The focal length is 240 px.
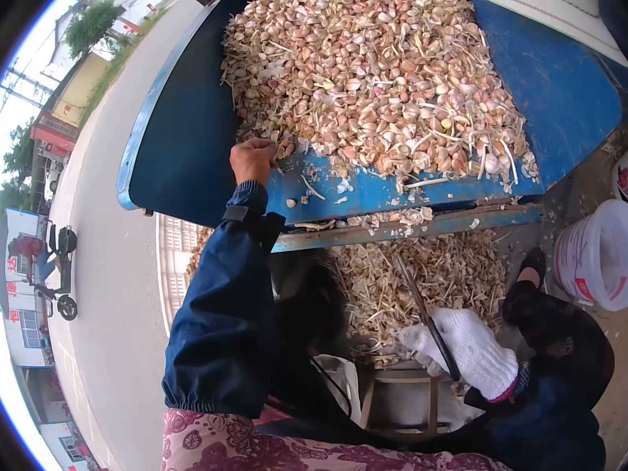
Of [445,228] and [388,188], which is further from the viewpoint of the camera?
[388,188]

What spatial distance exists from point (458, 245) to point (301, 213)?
18.45 inches

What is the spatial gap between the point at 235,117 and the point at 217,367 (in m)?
0.546

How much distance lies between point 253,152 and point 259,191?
7.0 centimetres

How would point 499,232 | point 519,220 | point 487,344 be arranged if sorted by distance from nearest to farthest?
1. point 487,344
2. point 519,220
3. point 499,232

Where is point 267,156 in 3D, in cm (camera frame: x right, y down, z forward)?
(-7.9, -13.2, 38.4)

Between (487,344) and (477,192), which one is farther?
(477,192)

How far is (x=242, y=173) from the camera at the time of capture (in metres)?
0.354

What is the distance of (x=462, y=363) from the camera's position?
0.179 m

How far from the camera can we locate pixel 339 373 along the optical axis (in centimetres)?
69.7

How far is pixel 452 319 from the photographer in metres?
0.222

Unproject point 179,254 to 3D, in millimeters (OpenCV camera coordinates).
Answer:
(-506, 68, 801)

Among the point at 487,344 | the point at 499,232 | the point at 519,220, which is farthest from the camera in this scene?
the point at 499,232

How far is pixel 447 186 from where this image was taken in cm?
33.3

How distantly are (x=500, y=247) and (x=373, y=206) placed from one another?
516 millimetres

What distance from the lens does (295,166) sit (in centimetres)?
45.9

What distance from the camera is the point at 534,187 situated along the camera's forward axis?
26.9 centimetres

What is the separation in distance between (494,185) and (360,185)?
0.229 m

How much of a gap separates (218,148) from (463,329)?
574mm

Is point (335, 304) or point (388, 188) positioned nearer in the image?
point (388, 188)

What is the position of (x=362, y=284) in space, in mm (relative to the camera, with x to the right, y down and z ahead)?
(140, 143, 677)

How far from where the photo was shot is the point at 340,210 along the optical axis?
1.319 feet

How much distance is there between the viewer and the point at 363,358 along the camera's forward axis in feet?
2.288
